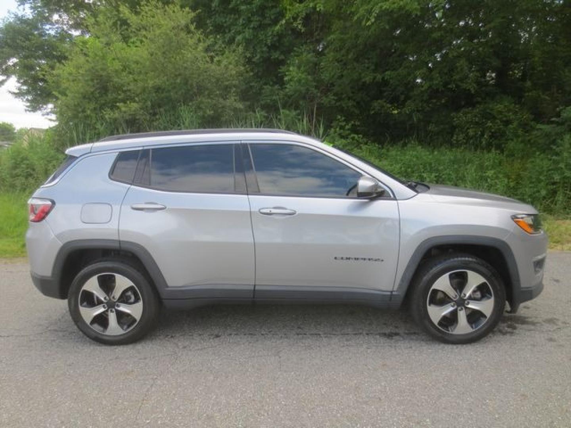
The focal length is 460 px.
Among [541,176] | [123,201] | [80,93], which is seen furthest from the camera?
[80,93]

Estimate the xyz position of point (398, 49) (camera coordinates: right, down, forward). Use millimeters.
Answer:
(2853, -4153, 11492)

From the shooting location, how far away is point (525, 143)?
33.6ft

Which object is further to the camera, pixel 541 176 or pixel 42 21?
pixel 42 21

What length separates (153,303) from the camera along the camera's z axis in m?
3.74

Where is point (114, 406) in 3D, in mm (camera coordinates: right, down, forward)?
(-1102, 1237, 2936)

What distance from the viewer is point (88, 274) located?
3.72 metres

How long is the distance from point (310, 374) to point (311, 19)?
1113cm

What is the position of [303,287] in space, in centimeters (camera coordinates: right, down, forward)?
(15, 60, 370)

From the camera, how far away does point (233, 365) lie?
3428 millimetres

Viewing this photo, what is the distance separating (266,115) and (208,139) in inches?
299

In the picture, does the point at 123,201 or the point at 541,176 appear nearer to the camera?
the point at 123,201

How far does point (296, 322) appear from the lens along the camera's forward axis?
4.20 metres

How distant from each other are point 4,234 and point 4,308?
3390 millimetres

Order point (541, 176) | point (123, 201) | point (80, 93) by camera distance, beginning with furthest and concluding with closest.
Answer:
point (80, 93) → point (541, 176) → point (123, 201)

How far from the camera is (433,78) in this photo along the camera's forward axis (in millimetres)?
11141

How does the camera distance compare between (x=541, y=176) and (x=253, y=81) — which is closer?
(x=541, y=176)

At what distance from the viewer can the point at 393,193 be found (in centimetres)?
369

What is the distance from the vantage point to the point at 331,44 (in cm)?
1173

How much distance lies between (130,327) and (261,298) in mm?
1118

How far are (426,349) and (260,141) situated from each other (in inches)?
85.2

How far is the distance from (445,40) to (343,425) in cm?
1025

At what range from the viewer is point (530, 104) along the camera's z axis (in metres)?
11.6
